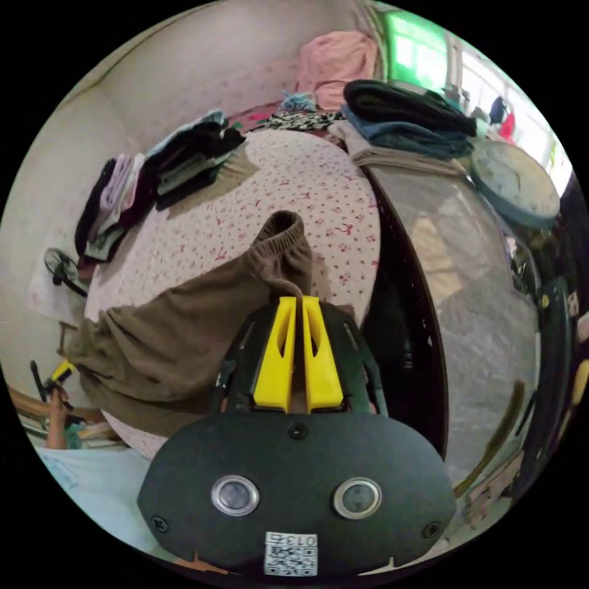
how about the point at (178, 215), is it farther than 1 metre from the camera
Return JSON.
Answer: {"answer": false}
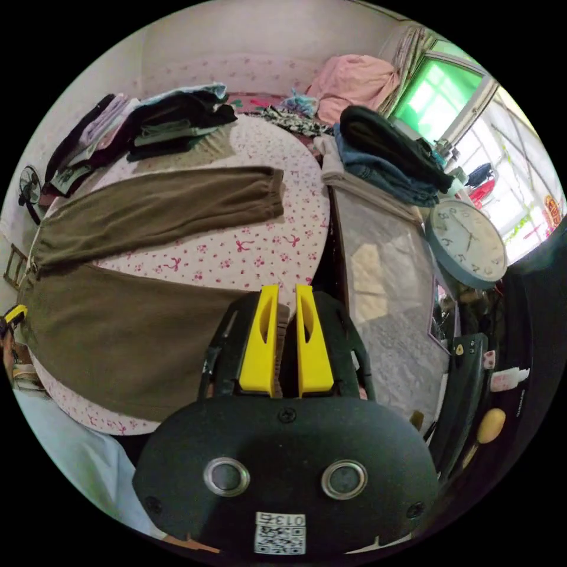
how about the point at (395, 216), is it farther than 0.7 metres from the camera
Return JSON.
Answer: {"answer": false}
